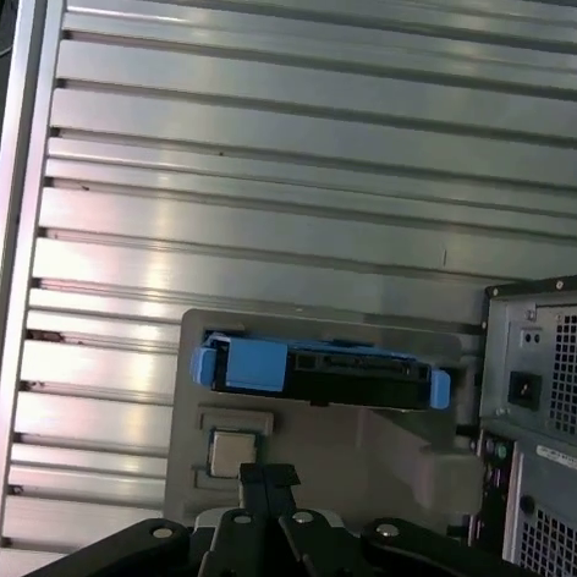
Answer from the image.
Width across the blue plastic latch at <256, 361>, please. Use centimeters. My estimate is 2.6 cm.
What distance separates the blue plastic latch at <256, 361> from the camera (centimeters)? Approximately 21.8 cm.
